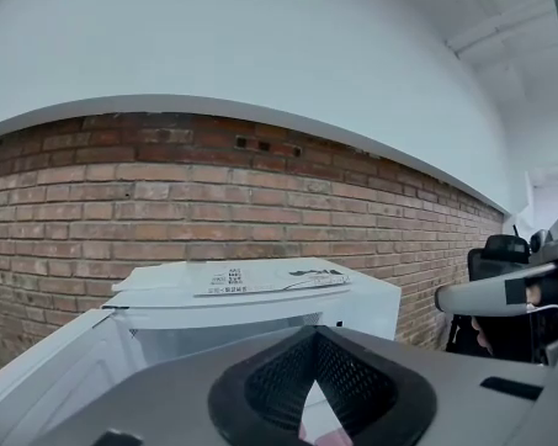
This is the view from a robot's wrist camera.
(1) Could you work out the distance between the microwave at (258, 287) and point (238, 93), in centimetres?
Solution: ~49.0 cm
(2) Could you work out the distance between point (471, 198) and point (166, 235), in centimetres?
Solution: ~198.0 cm
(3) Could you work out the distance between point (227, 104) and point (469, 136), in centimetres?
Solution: ~156.6 cm
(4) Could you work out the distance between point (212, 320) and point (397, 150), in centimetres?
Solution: ~78.7 cm
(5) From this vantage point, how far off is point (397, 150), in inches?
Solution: ~24.2 in
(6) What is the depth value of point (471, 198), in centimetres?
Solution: ~104.2 cm
